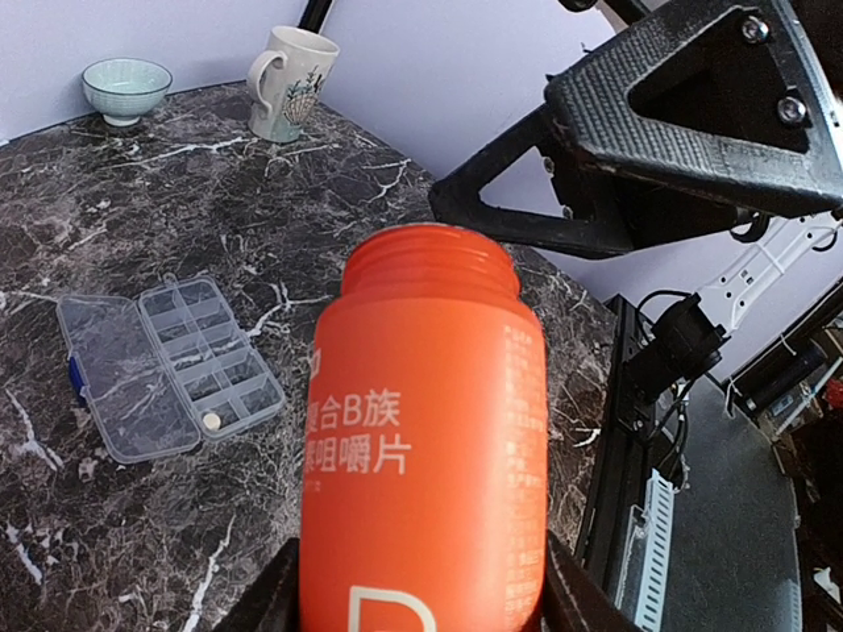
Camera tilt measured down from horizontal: 39°
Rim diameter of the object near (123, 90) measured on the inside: 10.5 cm
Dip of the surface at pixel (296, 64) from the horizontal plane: 88°
